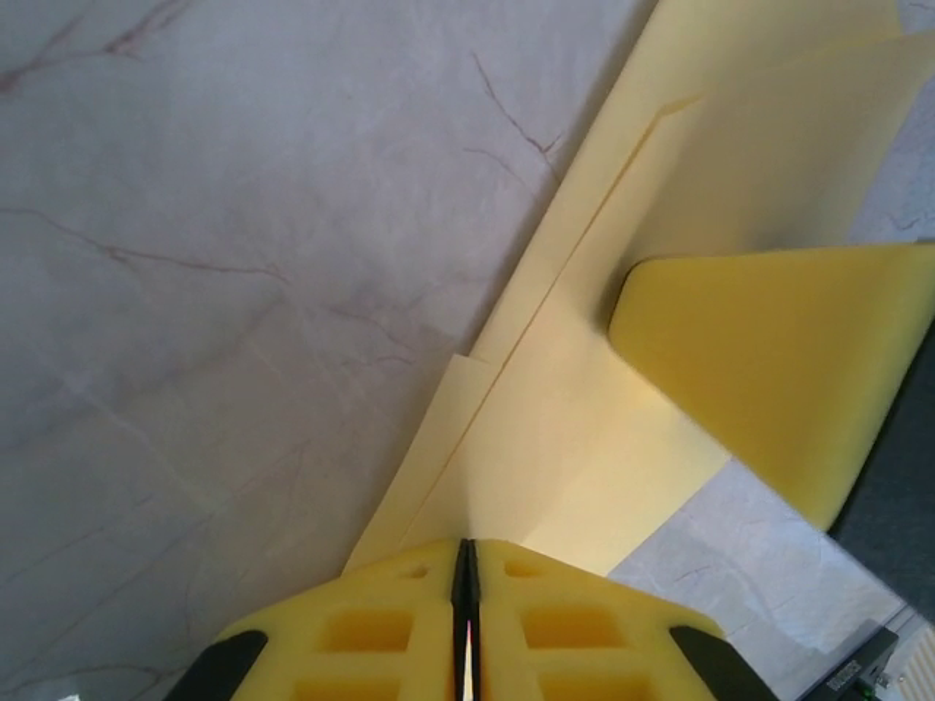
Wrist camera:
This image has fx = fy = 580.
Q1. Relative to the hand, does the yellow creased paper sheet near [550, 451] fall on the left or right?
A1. right

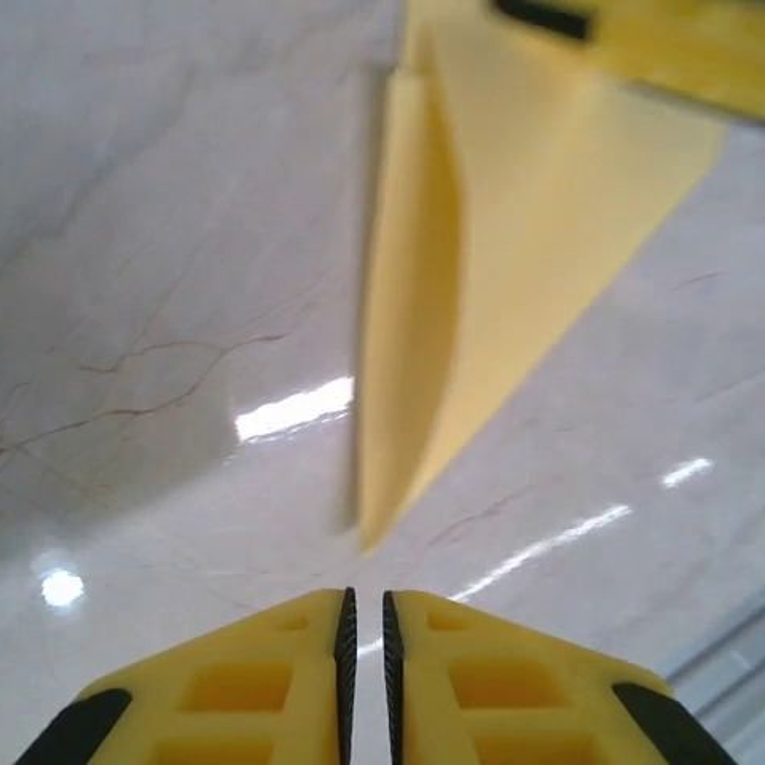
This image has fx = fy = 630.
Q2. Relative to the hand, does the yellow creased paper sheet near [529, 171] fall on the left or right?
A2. right

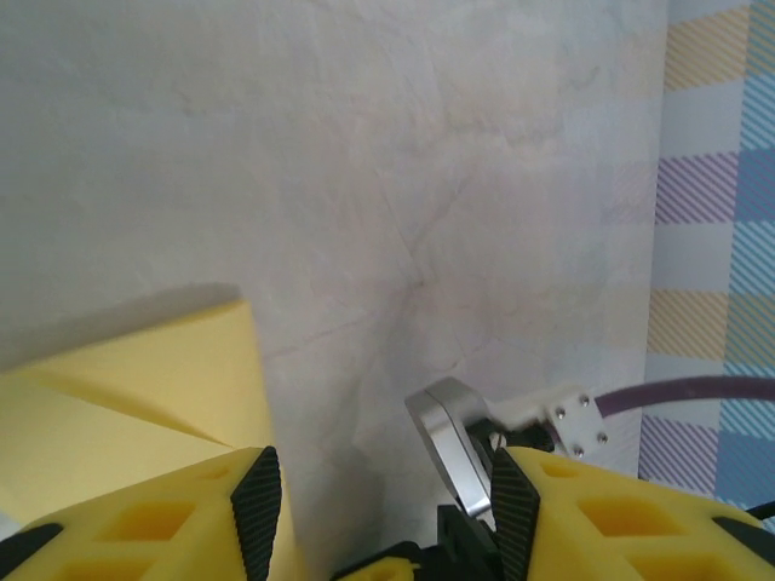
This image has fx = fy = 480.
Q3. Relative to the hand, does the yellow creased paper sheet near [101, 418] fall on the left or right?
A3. left

